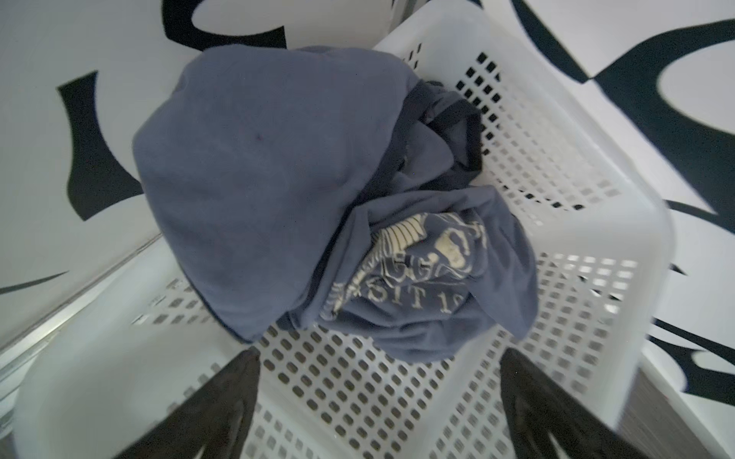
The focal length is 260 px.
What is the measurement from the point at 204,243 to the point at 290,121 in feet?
0.224

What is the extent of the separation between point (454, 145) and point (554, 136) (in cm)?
9.0

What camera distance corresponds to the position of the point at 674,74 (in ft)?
0.555

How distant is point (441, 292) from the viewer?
0.594ft

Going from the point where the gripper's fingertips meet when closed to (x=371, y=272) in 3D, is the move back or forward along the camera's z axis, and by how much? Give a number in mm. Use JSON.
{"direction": "forward", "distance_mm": 59}

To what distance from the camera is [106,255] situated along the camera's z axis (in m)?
0.228

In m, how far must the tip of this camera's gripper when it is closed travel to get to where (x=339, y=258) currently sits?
0.064

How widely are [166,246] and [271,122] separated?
0.248 ft

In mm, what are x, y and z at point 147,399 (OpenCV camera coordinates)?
(-118, 87, 135)

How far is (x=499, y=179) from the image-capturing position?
0.282m

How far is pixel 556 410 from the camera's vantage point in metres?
0.067

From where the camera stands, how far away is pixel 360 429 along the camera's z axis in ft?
0.694

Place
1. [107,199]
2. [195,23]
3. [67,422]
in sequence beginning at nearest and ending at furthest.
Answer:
[67,422], [195,23], [107,199]

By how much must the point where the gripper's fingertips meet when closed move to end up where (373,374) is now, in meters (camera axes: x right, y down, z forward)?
(0.002, 0.075, 0.133)

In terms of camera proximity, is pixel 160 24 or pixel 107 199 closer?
pixel 160 24

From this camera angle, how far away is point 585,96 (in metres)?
0.205

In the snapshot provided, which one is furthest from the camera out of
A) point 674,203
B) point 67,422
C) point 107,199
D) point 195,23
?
point 674,203

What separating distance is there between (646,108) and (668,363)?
1.033 feet

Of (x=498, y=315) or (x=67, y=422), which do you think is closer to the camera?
(x=67, y=422)

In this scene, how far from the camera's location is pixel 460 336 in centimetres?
20.8

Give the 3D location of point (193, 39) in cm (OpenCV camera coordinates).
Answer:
(-9.9, -9.6, 14.3)

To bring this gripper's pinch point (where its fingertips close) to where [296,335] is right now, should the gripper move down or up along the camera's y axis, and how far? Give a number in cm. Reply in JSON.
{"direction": "down", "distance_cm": 3.8}

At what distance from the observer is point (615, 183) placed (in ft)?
0.714

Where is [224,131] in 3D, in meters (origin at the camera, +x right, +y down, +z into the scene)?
(-0.067, -0.039, 0.117)

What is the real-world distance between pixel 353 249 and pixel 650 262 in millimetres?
238

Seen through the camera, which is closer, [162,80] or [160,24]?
[160,24]

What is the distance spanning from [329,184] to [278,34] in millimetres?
116
